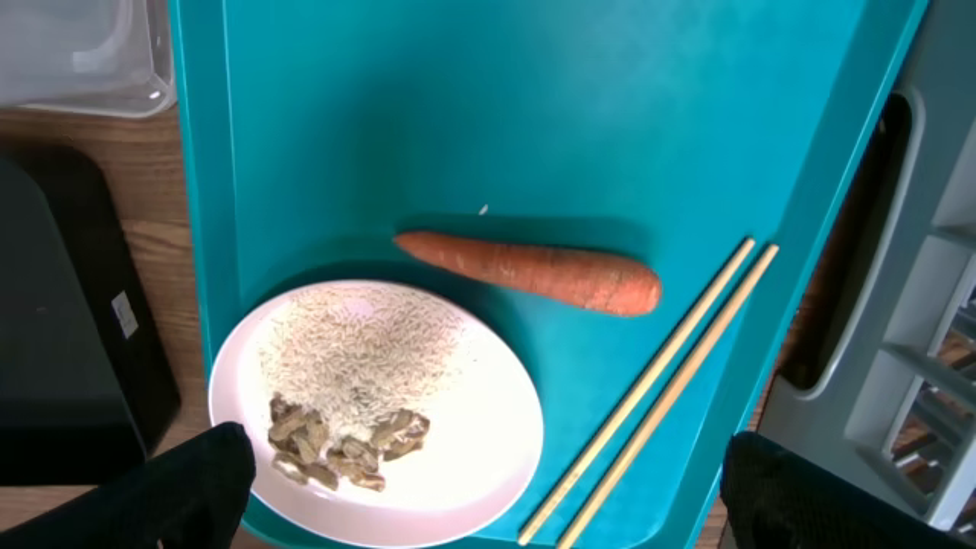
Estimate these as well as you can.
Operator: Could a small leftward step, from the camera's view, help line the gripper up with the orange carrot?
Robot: no
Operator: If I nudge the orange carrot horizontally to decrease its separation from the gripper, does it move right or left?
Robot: left
